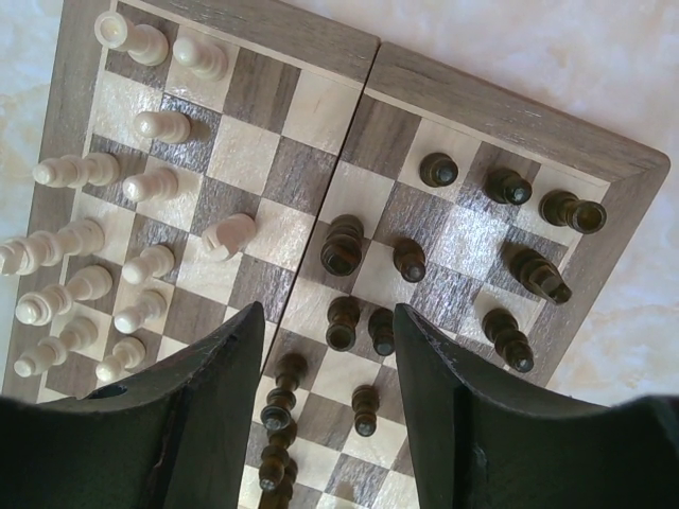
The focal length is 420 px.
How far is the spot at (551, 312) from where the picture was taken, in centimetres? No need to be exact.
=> 21 centimetres
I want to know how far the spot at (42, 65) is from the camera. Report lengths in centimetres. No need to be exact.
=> 22 centimetres
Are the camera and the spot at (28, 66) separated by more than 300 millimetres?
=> no
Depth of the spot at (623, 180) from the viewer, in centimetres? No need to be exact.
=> 19 centimetres
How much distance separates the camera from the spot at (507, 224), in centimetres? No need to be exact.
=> 20 centimetres
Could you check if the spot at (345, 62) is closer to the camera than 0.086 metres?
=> no
